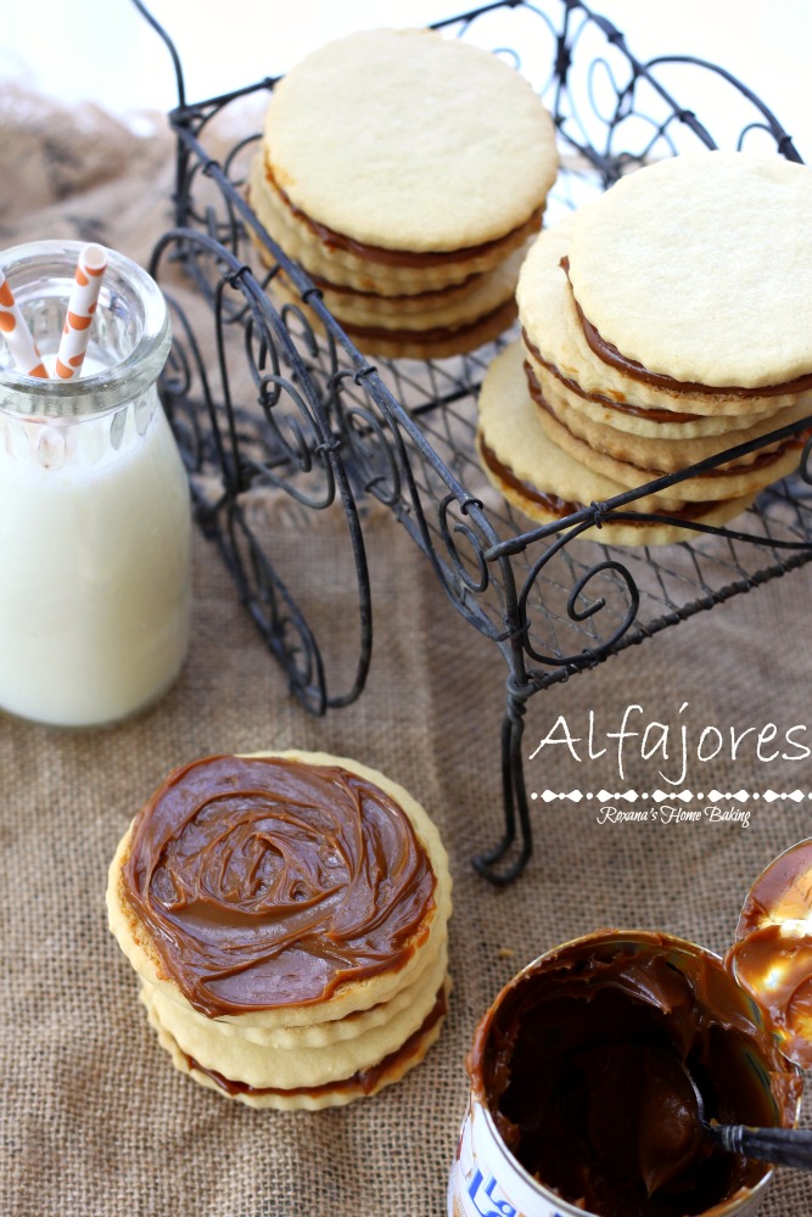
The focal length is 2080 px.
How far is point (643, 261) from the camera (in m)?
0.43
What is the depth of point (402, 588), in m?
0.56
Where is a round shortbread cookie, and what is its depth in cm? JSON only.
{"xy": [343, 991], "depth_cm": 43.3}
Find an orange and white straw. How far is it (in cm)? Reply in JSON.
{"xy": [80, 310], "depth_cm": 43.2}
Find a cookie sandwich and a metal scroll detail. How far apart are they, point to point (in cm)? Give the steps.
Cookie sandwich: pixel (285, 926), depth ≈ 44.2 cm
Metal scroll detail: pixel (256, 448), depth ≈ 58.8 cm
Difference in the image plane ≈ 11.4 cm
Depth difference = 58.8 - 44.2 = 14.6 cm
Total distance = sqrt(difference in the image plane^2 + depth difference^2) = sqrt(11.4^2 + 14.6^2) = 18.5 cm
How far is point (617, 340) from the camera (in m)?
0.42
